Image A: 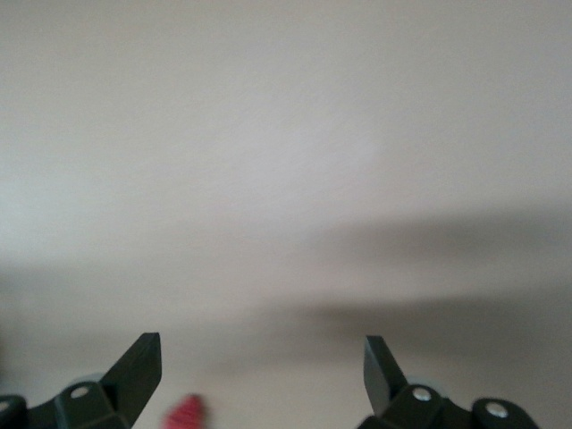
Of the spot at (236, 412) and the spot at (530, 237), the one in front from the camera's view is the spot at (530, 237).
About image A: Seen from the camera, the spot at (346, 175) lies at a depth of 24.1 cm.
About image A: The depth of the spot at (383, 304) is 24.2 cm.
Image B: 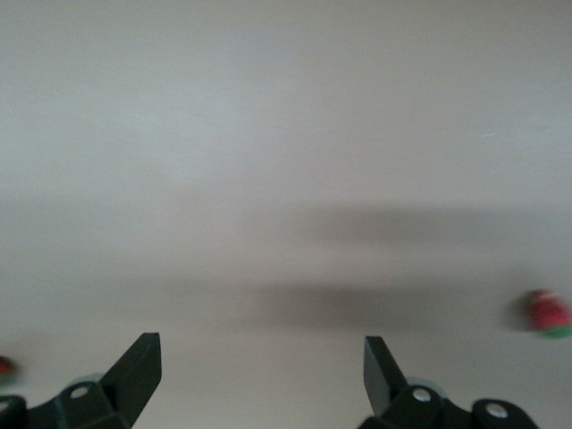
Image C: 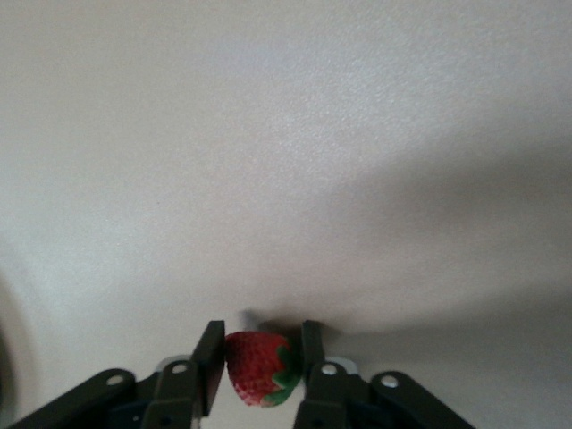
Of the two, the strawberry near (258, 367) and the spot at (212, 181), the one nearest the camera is the strawberry near (258, 367).
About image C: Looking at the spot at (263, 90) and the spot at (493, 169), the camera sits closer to the spot at (493, 169).
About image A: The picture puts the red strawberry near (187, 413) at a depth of 28.9 cm.
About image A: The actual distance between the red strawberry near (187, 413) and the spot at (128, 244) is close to 15.0 cm.
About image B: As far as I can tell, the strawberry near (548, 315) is 27.5 cm from the camera.
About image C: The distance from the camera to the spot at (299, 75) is 13.6 cm.
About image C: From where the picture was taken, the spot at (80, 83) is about 18.6 cm away.
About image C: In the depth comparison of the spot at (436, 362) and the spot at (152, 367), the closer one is the spot at (436, 362).
